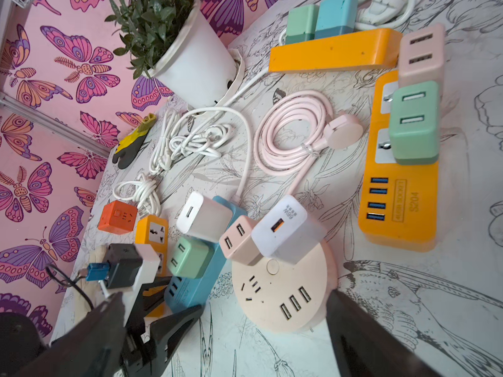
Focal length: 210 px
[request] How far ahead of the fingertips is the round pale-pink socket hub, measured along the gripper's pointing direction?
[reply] 78 mm or so.
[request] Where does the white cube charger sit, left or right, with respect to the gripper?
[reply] left
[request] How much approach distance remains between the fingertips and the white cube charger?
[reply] About 139 mm, forward only.
